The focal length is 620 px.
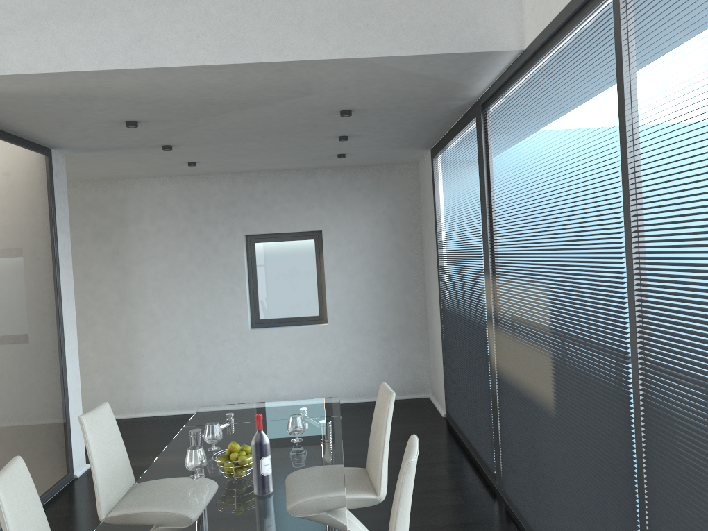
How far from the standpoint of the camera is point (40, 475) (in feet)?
14.8

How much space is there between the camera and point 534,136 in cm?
318

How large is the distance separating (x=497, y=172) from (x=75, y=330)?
3731 mm

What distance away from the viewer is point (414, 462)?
7.18 ft

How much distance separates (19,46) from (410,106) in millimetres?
2386

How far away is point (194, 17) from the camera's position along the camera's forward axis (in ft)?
10.2

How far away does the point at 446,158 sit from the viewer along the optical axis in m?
5.46

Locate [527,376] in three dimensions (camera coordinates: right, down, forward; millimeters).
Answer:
(970, 619, 3433)

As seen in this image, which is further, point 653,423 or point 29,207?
point 29,207

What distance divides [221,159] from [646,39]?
4.60 metres

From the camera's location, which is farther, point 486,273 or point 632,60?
point 486,273

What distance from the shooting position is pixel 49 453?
15.3 feet

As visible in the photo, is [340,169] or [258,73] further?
[340,169]

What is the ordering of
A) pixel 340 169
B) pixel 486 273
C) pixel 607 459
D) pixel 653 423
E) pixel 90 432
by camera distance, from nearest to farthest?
1. pixel 653 423
2. pixel 607 459
3. pixel 90 432
4. pixel 486 273
5. pixel 340 169

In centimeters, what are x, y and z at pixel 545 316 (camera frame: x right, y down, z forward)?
(96, 26, 308)

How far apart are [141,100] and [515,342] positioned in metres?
2.68

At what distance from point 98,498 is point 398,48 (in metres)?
2.73

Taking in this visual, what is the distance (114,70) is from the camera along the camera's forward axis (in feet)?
10.2

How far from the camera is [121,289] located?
6969 millimetres

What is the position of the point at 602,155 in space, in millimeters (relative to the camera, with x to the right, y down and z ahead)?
(976, -434, 2421)

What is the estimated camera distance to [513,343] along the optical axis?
3688 millimetres

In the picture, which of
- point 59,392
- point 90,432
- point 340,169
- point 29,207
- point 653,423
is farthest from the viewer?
point 340,169

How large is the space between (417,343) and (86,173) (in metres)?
4.02
